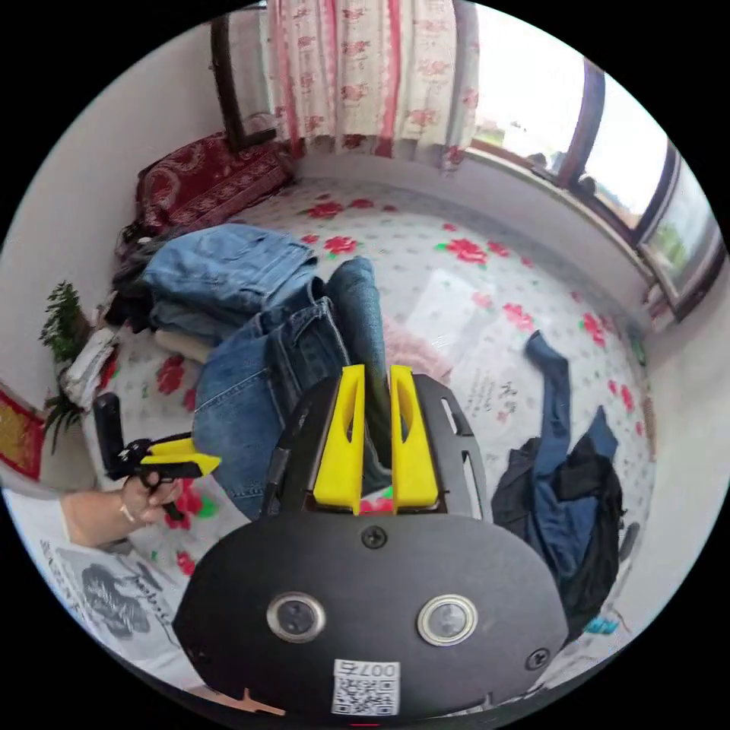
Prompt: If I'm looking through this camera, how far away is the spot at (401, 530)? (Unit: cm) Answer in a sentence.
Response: The depth at the spot at (401, 530) is 4.5 cm.

